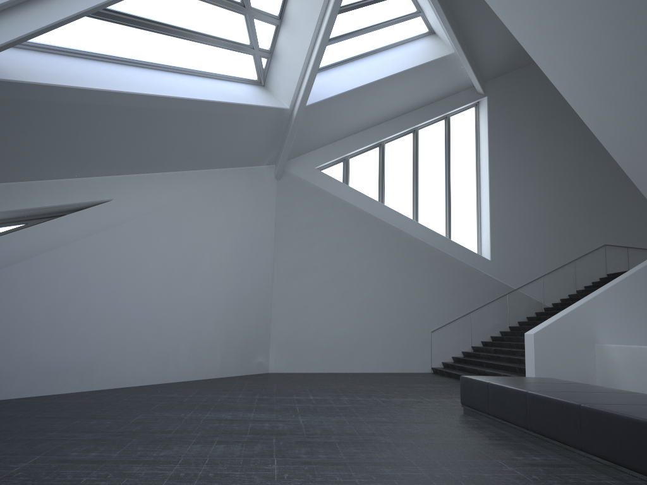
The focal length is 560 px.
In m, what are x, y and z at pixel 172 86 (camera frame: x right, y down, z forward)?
(-3.07, -3.17, 11.35)

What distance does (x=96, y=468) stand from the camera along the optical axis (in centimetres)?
475

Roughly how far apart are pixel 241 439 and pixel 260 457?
880 millimetres

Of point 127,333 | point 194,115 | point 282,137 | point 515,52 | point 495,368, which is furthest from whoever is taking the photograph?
point 515,52

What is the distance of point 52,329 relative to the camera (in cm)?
962

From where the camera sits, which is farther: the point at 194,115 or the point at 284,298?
the point at 284,298

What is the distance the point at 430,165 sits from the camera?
19314 millimetres

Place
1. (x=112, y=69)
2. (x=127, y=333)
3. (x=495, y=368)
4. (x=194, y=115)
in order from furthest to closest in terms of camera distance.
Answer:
(x=495, y=368) → (x=194, y=115) → (x=127, y=333) → (x=112, y=69)

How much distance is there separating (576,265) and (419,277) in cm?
655

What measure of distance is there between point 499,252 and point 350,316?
5977 mm

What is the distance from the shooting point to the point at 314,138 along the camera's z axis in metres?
16.6

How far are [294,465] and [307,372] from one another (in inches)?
441

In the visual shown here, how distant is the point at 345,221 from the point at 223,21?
7.08 metres

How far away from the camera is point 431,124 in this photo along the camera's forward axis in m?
19.5

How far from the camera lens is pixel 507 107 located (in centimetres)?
2011

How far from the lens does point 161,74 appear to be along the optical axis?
1153 cm

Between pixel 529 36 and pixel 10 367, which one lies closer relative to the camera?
pixel 10 367

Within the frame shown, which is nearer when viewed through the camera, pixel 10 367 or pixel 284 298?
pixel 10 367

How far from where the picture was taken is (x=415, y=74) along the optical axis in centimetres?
1700

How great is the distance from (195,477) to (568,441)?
364 cm

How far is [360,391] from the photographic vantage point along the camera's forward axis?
11.5 meters

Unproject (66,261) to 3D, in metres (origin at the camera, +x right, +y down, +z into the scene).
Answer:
(-4.55, 0.34, 9.93)

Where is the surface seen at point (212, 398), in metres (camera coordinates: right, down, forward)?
(-1.90, 2.68, 9.60)
